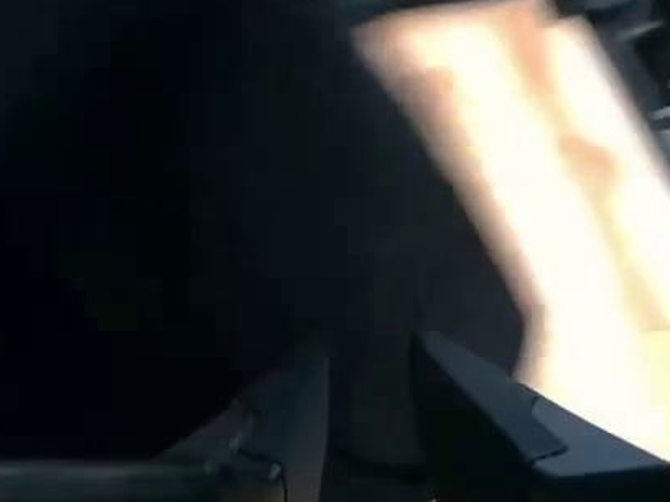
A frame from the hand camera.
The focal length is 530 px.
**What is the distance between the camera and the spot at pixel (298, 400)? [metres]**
Roughly 0.073 metres.

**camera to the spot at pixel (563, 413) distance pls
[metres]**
Maybe 0.068 metres.

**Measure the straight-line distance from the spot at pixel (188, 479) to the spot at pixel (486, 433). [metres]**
That's roughly 0.048 metres.

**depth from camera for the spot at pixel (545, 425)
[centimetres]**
Close to 6.5 centimetres.

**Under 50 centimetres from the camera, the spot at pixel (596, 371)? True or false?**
True

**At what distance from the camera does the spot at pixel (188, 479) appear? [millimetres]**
Looks like 35 millimetres.

